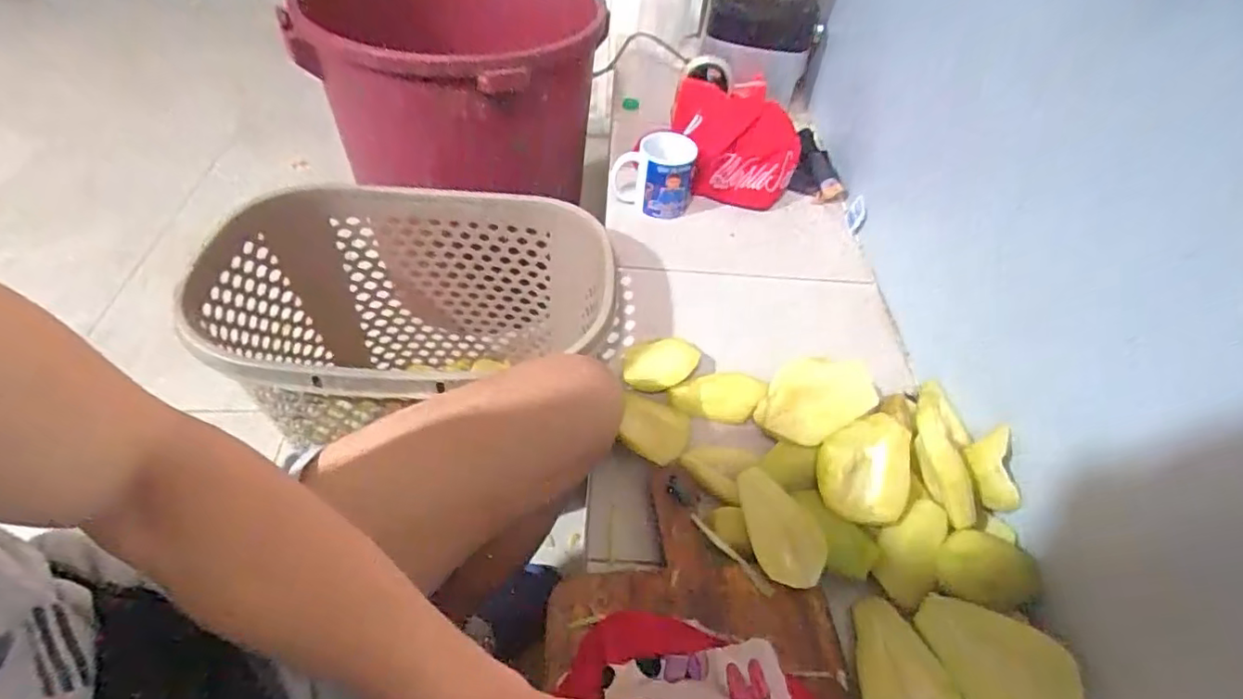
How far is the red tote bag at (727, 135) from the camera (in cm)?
95.5
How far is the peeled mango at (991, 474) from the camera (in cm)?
52.4
